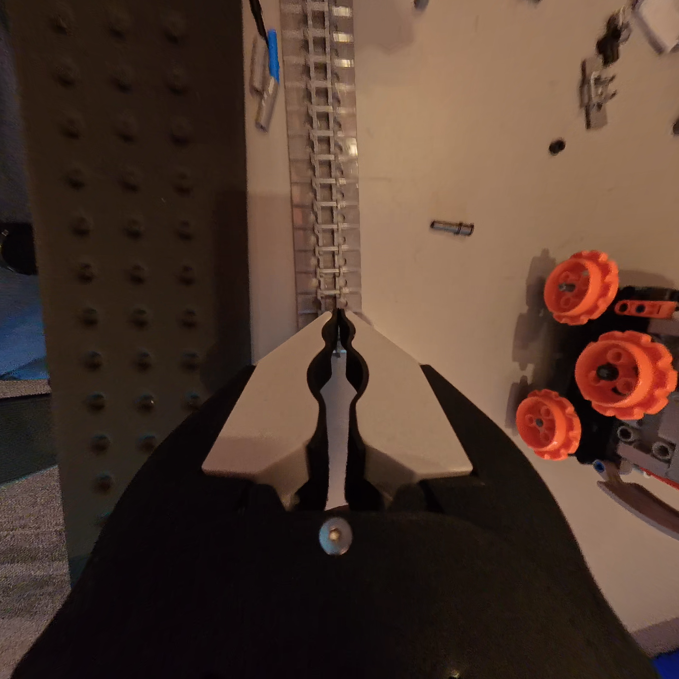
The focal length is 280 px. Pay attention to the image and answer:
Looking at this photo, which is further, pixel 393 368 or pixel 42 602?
pixel 42 602

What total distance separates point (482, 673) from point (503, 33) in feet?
0.865

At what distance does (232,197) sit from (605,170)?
0.227 metres

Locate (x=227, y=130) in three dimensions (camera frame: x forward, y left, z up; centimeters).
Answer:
(14.1, 5.5, 10.3)

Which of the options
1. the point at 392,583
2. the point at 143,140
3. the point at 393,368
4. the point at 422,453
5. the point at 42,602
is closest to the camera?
the point at 392,583

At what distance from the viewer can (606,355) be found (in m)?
0.140

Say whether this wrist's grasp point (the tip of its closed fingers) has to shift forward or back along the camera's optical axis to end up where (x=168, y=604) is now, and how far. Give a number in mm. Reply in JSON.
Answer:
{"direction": "back", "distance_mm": 111}

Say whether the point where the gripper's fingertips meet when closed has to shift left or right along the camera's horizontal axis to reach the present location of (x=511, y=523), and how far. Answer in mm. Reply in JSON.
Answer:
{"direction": "right", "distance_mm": 33}

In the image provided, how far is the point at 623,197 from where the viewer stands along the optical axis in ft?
0.597

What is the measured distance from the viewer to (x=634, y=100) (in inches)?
6.91

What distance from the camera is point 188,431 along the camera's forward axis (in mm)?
72

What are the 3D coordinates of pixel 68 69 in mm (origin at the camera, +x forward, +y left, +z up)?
(127, 121, 120)

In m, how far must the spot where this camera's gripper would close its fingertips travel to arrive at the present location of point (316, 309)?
0.023

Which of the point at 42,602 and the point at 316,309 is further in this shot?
the point at 42,602

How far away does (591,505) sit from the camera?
204 mm

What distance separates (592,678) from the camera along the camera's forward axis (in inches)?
1.43

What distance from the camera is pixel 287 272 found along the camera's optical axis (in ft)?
0.547

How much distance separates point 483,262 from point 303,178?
11.9 centimetres

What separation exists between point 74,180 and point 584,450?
30.4cm

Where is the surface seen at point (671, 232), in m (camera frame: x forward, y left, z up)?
(0.188, -0.219, 0.071)

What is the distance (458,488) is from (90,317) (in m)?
0.173

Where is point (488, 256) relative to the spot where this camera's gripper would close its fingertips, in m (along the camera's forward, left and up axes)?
(0.025, -0.092, 0.037)

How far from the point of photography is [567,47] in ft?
0.551

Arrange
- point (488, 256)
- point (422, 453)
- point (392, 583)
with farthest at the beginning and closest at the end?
point (488, 256) → point (422, 453) → point (392, 583)

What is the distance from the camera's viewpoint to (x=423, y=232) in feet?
0.564

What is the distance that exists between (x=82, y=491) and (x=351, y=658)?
0.179m

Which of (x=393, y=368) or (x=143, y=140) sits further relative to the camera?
(x=143, y=140)
